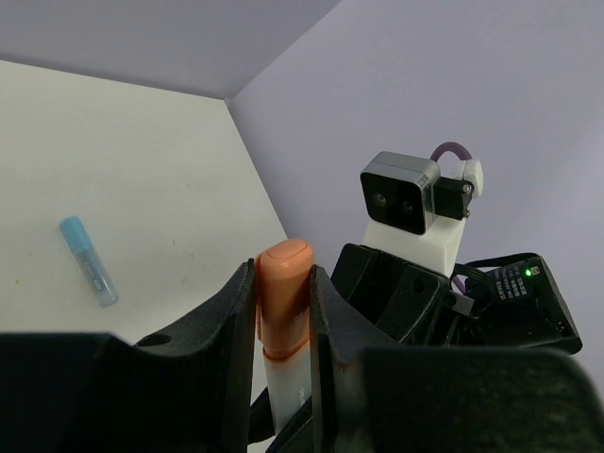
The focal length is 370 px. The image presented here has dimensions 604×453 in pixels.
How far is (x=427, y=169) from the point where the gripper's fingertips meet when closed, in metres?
0.11

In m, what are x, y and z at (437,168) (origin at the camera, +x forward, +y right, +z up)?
(0.200, 0.074, 0.033)

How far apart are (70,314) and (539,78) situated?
0.74 m

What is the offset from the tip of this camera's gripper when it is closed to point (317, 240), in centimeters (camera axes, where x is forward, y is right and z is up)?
(68.1, 4.4, -0.8)

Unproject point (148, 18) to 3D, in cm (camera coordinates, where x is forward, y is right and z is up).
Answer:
(53.3, -22.2, 30.7)

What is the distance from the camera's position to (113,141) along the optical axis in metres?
0.57

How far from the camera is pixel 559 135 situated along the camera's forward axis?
1.894 feet

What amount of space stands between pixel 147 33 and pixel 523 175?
0.64 m

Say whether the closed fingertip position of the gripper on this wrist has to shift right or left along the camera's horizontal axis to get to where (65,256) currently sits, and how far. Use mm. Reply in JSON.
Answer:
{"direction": "left", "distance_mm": 282}

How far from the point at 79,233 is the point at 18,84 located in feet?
0.74

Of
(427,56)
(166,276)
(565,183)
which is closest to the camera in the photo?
(166,276)

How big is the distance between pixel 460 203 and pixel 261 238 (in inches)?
22.55

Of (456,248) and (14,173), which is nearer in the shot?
(456,248)

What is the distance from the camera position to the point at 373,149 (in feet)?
2.40

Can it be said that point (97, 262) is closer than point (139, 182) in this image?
Yes

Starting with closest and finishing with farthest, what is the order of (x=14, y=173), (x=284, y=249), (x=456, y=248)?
(x=284, y=249)
(x=456, y=248)
(x=14, y=173)

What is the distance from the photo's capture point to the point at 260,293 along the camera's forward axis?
108 millimetres

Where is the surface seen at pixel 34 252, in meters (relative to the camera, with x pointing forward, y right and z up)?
(0.424, -0.309, -0.027)

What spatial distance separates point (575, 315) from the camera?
613 mm

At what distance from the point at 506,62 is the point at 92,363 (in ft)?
2.36

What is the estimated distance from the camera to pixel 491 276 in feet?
0.84

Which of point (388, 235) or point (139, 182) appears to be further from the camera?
point (139, 182)

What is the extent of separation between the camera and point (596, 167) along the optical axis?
1.840 ft

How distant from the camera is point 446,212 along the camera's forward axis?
0.21 metres

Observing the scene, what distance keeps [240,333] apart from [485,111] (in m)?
0.67

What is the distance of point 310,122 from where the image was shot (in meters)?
0.79

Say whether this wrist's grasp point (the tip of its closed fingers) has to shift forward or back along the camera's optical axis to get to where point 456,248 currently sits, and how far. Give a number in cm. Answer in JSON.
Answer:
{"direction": "forward", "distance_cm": 7.1}
